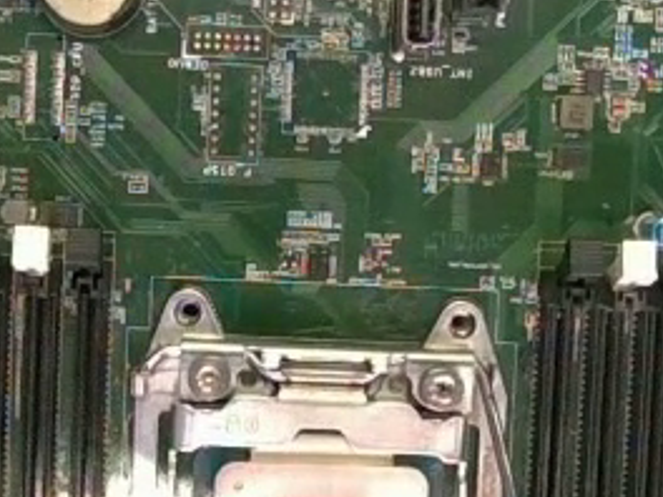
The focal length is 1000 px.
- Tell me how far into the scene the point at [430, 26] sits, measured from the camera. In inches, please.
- Maybe 7.6 in.
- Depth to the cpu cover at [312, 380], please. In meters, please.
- 0.198 m, roughly.
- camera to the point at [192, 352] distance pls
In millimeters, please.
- The camera is 197 mm from the point at [192, 352].
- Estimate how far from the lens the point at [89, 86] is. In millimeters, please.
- That's 198 mm.
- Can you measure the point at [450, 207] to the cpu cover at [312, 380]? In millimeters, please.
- It's about 45 mm.
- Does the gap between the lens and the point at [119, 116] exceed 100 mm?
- yes
